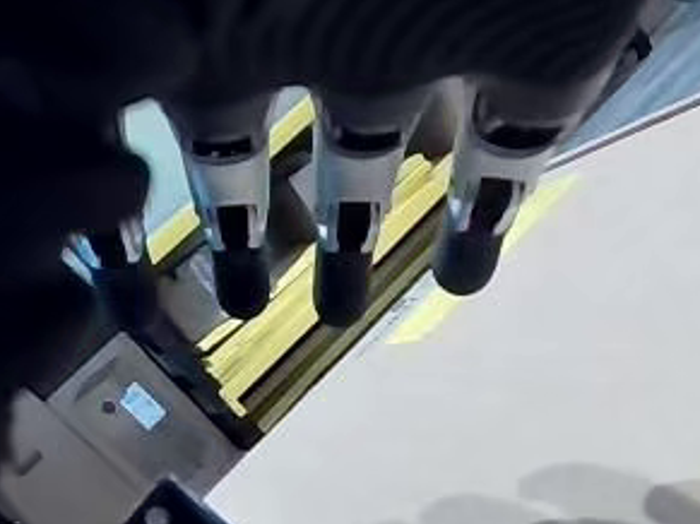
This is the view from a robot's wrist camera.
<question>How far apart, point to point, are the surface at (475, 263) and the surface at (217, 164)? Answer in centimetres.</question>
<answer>5.3 cm</answer>
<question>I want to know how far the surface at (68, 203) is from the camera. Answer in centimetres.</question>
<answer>6.1 cm</answer>
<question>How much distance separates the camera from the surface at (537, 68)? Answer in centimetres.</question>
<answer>10.0 cm</answer>
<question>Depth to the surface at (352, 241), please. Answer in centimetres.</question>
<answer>16.3 cm</answer>
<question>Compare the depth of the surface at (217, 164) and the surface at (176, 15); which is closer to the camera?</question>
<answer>The surface at (176, 15)</answer>
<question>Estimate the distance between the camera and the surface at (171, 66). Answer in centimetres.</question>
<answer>7.1 cm</answer>
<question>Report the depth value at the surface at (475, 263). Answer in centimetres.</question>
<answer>15.4 cm</answer>
